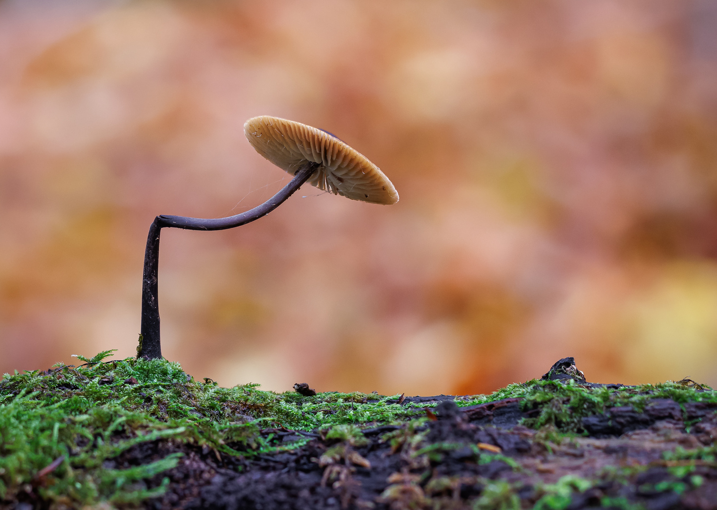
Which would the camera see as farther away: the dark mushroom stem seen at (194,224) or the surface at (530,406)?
The dark mushroom stem seen at (194,224)

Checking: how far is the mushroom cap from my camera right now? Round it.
9 cm

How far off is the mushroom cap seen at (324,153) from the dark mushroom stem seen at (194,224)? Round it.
2 cm

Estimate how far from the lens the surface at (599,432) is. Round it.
5 cm

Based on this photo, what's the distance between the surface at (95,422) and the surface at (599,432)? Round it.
5 cm

